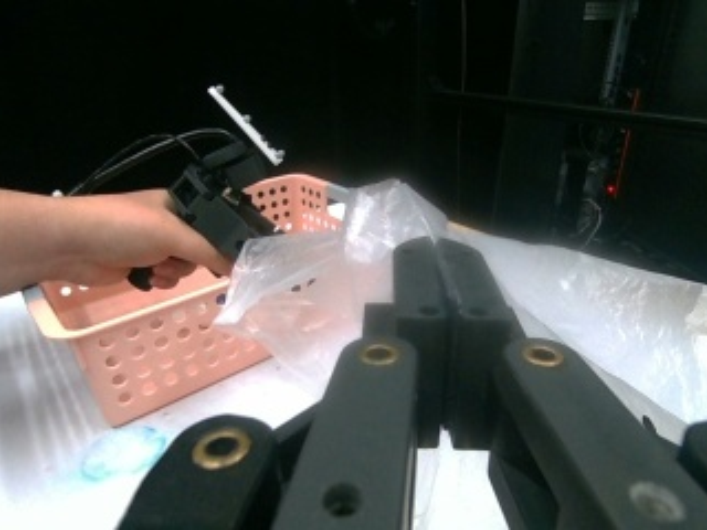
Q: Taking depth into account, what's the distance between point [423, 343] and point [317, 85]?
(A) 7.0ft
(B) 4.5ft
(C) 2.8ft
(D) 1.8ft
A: (B) 4.5ft
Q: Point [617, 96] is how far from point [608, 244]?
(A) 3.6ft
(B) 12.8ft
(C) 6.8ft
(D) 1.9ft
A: (D) 1.9ft
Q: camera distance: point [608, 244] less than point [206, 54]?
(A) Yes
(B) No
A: (B) No
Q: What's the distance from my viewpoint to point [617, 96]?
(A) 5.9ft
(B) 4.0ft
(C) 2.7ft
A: (A) 5.9ft
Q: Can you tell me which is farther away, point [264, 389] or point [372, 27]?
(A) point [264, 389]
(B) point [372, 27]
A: (B) point [372, 27]
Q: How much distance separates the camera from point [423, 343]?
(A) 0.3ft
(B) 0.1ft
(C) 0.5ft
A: (A) 0.3ft
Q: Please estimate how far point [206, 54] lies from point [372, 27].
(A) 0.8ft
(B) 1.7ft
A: (B) 1.7ft
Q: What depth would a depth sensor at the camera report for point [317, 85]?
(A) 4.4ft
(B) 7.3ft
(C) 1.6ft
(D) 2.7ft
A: (A) 4.4ft
